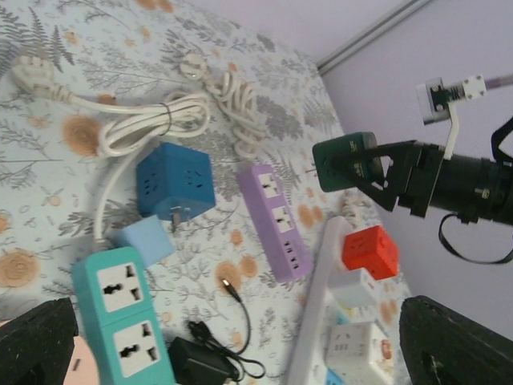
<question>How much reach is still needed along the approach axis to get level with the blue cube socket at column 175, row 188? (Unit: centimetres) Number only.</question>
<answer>22.2</answer>
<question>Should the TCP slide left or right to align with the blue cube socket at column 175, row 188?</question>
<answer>left</answer>
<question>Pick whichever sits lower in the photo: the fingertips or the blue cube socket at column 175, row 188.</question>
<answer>the fingertips</answer>
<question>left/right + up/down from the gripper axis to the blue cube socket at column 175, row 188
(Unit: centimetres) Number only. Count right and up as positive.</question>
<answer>[-5.4, -6.3]</answer>
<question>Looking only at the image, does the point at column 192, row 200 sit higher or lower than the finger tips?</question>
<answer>higher</answer>
